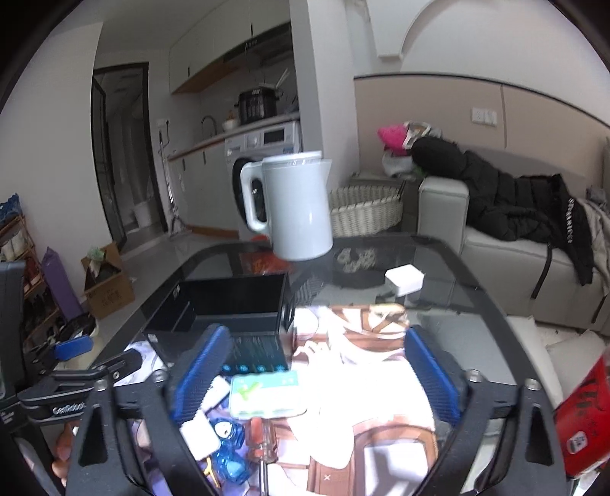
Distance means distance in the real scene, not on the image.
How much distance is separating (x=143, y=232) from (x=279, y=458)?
3.347 meters

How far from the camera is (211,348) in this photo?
0.284 ft

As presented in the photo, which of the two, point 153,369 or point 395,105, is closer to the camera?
point 153,369

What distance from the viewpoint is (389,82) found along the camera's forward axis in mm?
1146

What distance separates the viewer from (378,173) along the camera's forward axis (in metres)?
1.338

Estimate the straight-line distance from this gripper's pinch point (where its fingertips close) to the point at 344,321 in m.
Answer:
0.197

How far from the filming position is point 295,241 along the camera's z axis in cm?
49.2

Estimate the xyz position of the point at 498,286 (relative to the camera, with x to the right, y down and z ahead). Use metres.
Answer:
(0.713, 0.085, 0.710)

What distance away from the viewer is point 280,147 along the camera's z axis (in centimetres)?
116.4

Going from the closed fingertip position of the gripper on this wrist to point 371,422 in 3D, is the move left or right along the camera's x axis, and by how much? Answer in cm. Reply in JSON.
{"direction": "right", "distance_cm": 5.2}

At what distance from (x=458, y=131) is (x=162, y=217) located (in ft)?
9.076

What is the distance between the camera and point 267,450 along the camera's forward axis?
0.150 metres

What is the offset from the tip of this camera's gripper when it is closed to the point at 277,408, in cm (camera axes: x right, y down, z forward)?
(-3.8, 10.0, 6.2)

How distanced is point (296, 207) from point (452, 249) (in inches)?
14.59

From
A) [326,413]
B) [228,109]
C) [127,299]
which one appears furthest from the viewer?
[228,109]

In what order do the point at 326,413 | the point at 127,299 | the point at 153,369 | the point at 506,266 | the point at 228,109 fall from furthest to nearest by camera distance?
the point at 228,109 > the point at 127,299 > the point at 506,266 > the point at 153,369 > the point at 326,413

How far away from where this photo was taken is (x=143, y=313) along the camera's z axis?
1.215ft

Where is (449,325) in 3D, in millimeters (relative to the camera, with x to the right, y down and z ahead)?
(187, 86, 283)

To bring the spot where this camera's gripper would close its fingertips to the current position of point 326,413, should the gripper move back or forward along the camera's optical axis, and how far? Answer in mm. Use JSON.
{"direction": "forward", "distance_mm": 68}

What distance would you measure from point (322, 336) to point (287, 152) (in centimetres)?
112.3

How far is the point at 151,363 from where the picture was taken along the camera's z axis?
0.828 ft

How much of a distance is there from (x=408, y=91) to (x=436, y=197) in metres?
0.994

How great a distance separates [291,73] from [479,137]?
148.9 centimetres

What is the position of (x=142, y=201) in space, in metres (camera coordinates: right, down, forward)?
(-2.895, -1.053, 2.995)

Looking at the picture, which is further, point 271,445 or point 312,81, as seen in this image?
point 312,81

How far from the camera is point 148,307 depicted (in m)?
0.389
